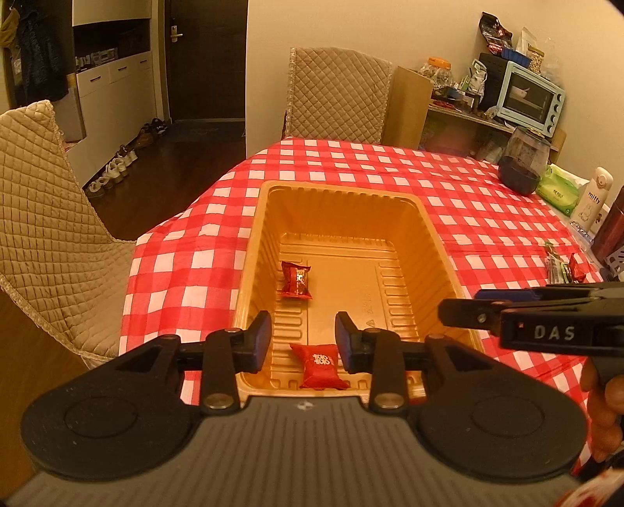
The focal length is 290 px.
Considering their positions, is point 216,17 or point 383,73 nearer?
point 383,73

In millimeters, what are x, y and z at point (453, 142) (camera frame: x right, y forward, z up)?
(851, 1426, 589)

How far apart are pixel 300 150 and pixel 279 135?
919 mm

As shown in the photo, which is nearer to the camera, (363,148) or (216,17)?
(363,148)

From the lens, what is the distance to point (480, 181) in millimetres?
597

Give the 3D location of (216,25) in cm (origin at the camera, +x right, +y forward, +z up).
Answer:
(-86.8, 218.8, 219.2)

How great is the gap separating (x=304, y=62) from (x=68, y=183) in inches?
37.93

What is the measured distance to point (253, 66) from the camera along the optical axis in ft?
3.965

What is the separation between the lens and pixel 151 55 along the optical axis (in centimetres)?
217.8

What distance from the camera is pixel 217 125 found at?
2774 mm

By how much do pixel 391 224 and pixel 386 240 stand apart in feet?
0.083

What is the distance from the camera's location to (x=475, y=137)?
1.360 meters

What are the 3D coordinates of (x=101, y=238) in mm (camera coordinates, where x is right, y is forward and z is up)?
(-641, 762, 24)

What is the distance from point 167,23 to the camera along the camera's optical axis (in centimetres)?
209.1

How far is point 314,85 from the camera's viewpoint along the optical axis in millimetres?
1079

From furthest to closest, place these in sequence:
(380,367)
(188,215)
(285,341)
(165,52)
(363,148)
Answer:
(165,52), (363,148), (188,215), (285,341), (380,367)

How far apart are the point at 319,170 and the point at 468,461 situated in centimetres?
54.4

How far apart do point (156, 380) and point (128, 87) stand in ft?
9.307

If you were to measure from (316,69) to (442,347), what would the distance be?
1.216 meters

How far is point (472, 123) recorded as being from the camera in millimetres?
1318

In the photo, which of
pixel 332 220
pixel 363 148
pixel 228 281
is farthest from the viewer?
pixel 363 148

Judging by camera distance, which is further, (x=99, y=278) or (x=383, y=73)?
(x=383, y=73)

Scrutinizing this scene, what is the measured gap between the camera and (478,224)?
472 mm
